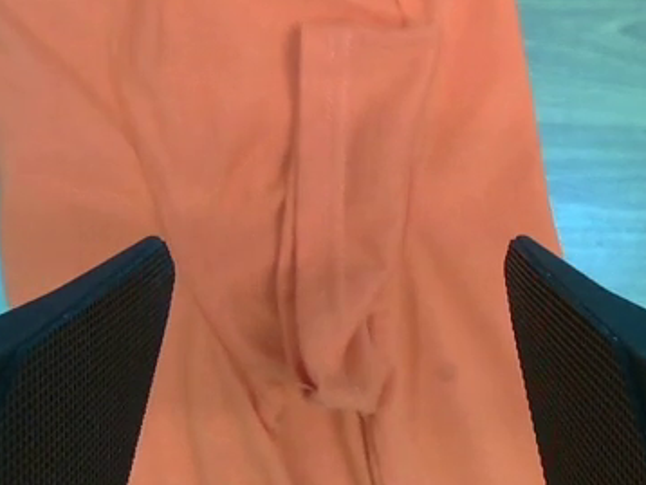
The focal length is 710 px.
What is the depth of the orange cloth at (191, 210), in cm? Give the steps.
True span ≈ 22.0 cm
Endpoints: (0, 242), (538, 154)
Apparent span = √((538 - 0)² + (242 - 154)²) = 545 px
Depth = focal length × true span / apparent span = 710 × 22.0 / 545 = 28.7 cm
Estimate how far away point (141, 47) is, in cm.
27.6
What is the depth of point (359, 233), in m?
0.291
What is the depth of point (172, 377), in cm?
27.2
